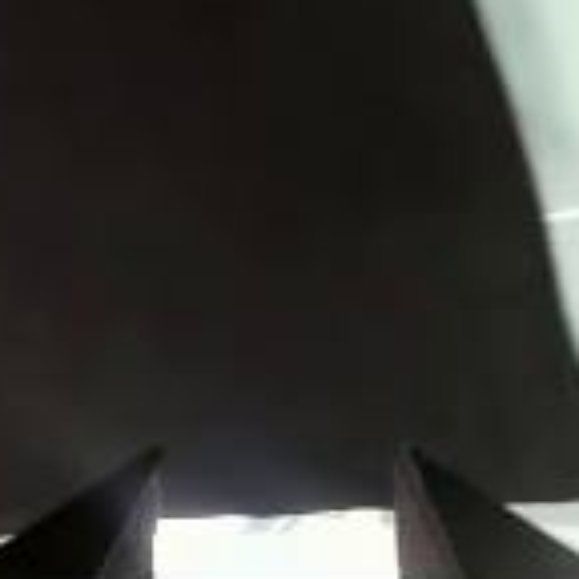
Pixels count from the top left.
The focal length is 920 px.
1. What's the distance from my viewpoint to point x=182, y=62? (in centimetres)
24.9 centimetres
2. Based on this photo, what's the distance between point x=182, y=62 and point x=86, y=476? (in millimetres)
155 millimetres
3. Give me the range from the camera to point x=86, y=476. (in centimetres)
32.5 centimetres
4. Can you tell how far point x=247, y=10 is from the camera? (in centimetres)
23.5 centimetres
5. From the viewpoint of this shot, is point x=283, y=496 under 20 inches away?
yes
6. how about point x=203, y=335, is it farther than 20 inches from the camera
no
